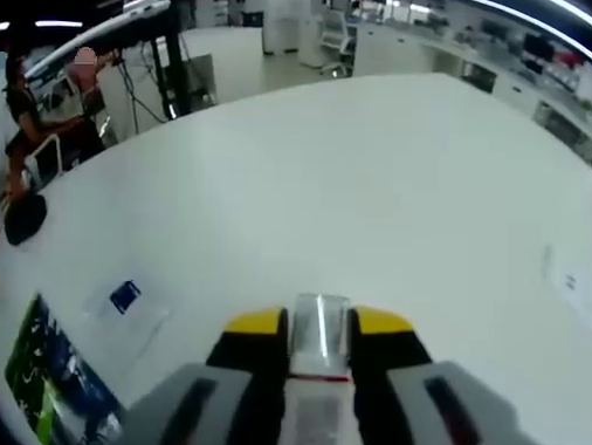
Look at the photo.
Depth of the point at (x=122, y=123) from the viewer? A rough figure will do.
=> roughly 1.26 meters
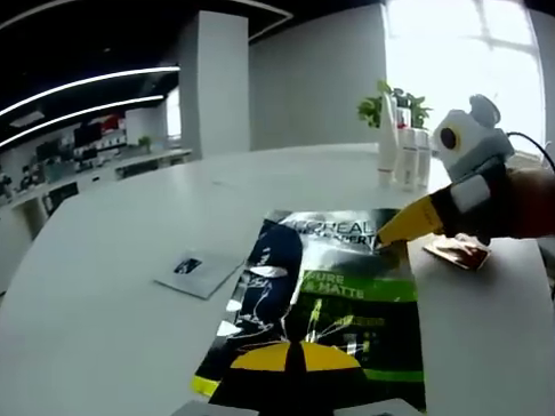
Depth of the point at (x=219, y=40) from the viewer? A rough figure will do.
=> roughly 2.41 meters
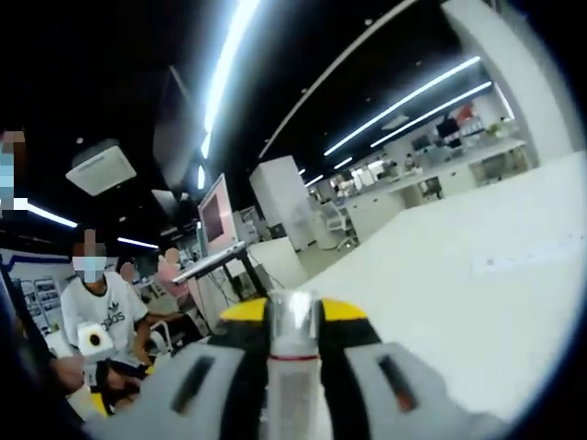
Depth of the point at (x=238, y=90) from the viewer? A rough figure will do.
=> roughly 2.13 meters
